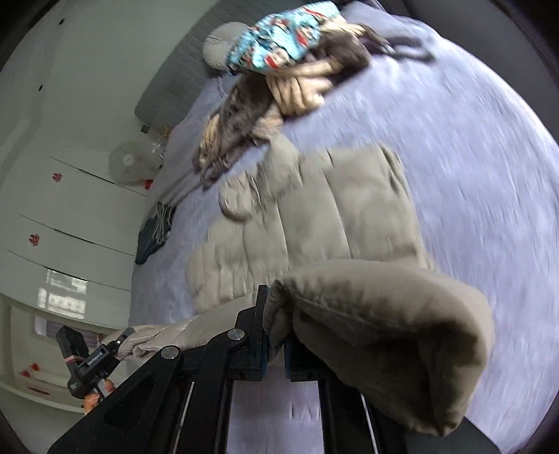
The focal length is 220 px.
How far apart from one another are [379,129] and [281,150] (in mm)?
184

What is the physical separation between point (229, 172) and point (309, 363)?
0.633 m

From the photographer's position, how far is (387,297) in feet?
0.185

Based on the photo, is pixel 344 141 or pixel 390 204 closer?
pixel 390 204

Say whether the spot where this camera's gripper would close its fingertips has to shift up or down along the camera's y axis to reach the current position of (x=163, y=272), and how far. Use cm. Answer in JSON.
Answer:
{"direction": "down", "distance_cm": 10.4}

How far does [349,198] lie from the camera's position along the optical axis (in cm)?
27.7

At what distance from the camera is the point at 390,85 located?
300 millimetres

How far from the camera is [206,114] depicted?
91.9cm

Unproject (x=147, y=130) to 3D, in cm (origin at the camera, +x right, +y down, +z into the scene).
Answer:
(-117.0, -98.7, 154.4)

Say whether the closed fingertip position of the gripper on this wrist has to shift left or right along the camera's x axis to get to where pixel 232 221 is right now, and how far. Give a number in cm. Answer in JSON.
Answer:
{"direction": "left", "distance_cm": 9.4}

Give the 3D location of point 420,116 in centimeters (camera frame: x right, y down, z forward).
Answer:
(24.3, -20.1, 25.1)

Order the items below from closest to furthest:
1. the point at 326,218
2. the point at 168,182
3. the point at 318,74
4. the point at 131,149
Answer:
the point at 326,218, the point at 318,74, the point at 168,182, the point at 131,149

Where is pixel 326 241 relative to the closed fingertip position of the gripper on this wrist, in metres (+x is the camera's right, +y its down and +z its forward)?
(0.068, -0.031, 0.152)

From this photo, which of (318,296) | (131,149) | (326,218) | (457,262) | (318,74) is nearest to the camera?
(318,296)

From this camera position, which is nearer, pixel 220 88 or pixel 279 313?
pixel 279 313

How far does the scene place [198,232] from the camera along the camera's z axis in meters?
0.650

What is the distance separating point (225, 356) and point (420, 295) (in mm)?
66

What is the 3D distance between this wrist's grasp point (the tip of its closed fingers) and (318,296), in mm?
61

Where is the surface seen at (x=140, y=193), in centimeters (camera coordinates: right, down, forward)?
(-150.0, -49.7, 203.1)

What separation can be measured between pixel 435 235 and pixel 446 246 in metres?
0.021

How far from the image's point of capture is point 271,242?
356 millimetres

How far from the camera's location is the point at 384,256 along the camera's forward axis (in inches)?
8.83

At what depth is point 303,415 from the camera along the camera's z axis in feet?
0.808

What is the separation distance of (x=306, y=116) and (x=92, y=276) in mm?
2049

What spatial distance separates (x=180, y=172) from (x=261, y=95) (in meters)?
0.614

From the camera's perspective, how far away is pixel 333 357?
63 mm

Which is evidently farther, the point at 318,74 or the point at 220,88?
the point at 220,88
